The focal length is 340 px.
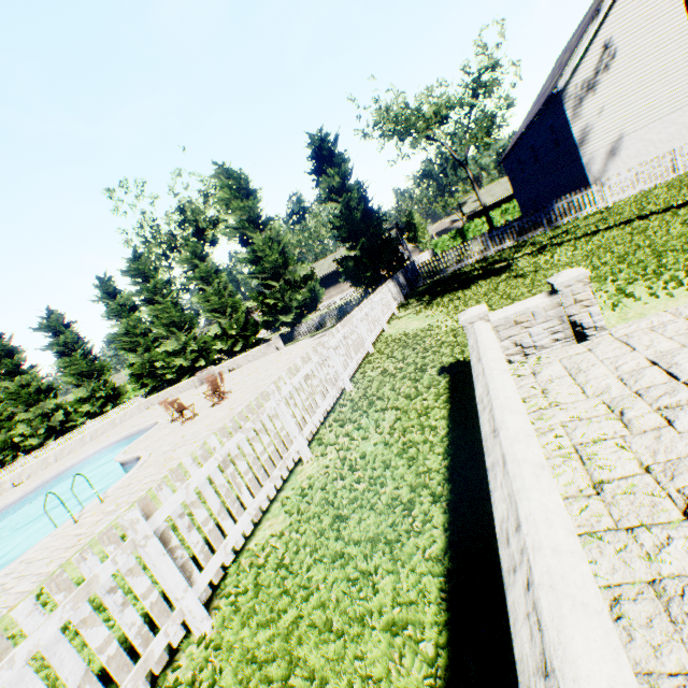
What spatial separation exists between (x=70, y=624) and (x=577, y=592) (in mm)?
6001

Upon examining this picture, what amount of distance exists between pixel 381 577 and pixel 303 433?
311 centimetres

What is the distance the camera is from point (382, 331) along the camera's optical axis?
13.2m

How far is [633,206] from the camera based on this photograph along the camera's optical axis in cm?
1285

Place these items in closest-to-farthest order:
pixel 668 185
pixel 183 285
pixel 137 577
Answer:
pixel 137 577 < pixel 668 185 < pixel 183 285

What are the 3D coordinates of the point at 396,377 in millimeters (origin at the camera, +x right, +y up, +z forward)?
(1107, -719, 7305)

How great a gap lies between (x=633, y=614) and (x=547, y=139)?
25078mm

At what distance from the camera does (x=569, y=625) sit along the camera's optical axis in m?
1.25

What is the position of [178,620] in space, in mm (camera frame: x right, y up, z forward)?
(-1486, -2493, 3098)

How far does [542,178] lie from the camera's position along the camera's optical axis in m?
24.2

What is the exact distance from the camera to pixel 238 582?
3.65 meters

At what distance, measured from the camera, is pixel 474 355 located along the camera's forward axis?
420cm

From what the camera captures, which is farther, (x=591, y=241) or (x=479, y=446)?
(x=591, y=241)

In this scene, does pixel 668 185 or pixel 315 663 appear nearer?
pixel 315 663

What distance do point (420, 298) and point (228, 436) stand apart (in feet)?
43.2

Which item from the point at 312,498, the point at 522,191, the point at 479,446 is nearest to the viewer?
the point at 479,446

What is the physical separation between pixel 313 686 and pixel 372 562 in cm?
93

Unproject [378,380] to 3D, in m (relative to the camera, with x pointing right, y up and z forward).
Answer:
(0.80, -0.82, 7.83)

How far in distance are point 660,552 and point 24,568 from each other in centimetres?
1029

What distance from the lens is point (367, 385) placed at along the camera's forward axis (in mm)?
7906

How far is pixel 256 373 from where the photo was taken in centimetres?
1836

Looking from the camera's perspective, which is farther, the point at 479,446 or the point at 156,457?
the point at 156,457

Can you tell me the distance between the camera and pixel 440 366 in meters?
6.80
